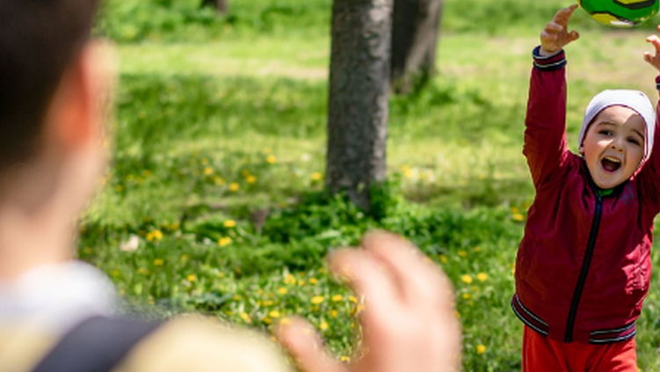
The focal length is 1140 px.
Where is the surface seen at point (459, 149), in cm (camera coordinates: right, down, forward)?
(112, -32, 981)

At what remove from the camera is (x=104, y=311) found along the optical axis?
106 cm

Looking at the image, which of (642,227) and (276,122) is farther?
(276,122)

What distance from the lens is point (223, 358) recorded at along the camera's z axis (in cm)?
102

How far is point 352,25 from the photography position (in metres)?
7.01

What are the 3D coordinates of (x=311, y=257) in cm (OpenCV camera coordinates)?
(-11, 41, 652)

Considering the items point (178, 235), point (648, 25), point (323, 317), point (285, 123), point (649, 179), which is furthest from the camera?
point (648, 25)

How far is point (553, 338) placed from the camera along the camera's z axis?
11.5 ft

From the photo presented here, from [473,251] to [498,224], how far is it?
523mm

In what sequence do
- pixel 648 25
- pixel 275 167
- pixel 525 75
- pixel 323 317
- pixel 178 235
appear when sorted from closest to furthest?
1. pixel 323 317
2. pixel 178 235
3. pixel 275 167
4. pixel 525 75
5. pixel 648 25

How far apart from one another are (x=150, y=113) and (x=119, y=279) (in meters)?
5.14

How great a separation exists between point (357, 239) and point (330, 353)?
174cm

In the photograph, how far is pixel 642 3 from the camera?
4408 millimetres

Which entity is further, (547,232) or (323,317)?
(323,317)

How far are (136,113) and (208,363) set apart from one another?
10247 millimetres

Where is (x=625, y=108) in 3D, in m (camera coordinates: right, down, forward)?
(0.91, -0.24, 3.47)

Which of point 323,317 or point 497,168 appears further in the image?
point 497,168

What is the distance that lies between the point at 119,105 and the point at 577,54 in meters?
7.25

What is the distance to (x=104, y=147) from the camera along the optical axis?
1.20 metres

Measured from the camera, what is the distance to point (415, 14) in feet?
38.3

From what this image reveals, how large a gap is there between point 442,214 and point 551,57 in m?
3.75

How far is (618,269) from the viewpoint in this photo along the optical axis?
3.48 m

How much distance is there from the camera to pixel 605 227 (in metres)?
3.47
